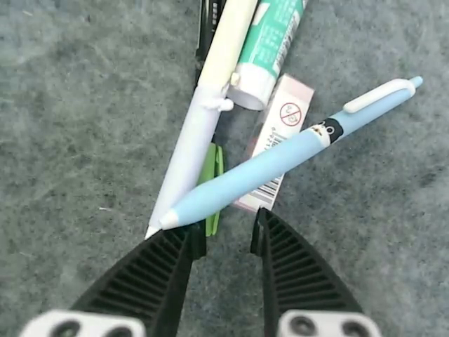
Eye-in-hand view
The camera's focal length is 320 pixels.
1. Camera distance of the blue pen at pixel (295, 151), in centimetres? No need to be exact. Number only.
12
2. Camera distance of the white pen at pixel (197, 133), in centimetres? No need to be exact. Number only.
12
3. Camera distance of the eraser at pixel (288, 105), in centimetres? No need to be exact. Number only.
13
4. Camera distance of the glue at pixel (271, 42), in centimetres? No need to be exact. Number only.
13
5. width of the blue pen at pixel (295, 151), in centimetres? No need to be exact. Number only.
1
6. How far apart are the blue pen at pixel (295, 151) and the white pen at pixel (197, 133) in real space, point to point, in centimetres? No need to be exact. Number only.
4
